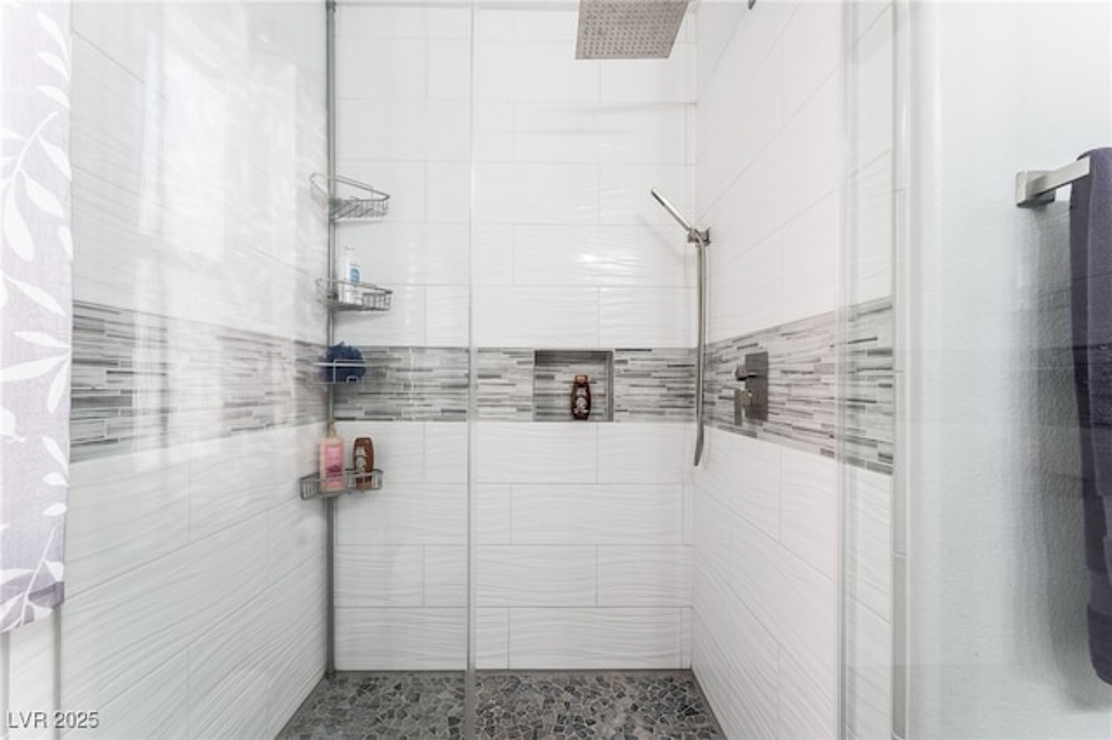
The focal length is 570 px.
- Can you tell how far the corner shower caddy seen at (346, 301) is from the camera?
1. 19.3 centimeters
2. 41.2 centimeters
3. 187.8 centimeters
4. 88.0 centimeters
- 3
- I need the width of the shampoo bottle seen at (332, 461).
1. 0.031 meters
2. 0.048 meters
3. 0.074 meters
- 3
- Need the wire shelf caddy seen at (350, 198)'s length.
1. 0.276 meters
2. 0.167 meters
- 1
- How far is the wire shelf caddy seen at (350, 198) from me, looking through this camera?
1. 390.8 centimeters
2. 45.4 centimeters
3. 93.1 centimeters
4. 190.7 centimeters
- 4
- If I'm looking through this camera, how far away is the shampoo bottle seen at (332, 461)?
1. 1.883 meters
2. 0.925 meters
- 1
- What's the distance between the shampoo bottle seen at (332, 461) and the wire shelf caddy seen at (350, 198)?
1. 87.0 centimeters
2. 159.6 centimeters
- 1
